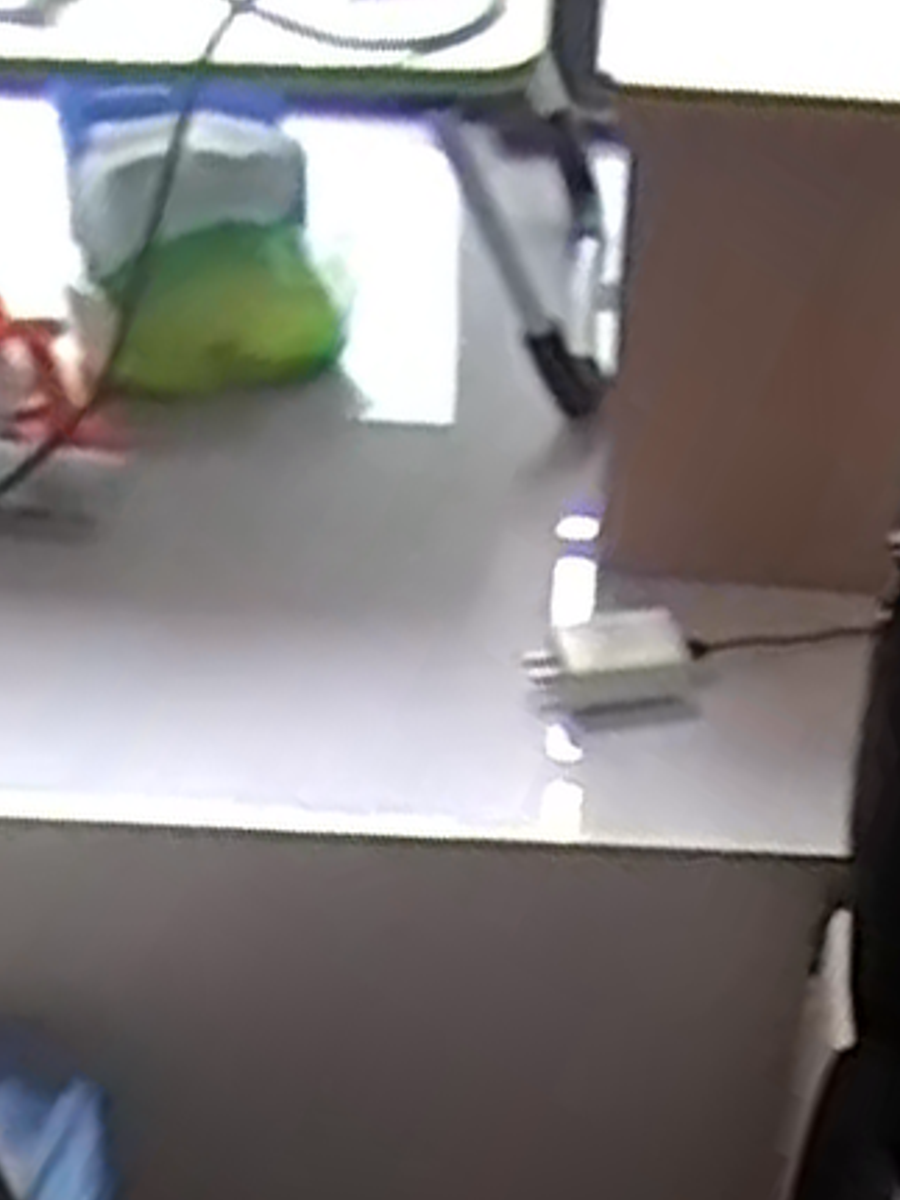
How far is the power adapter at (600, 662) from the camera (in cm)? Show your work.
Edges: (526, 672), (694, 651)
Physical size ≈ 8.2 cm
Size in the image = √((694 - 526)² + (672 - 651)²) = 169 px
Focal length ≈ 2130 px
Depth = focal length × physical size / size in the image = 2130 × 8.2 / 169 = 103.3 cm
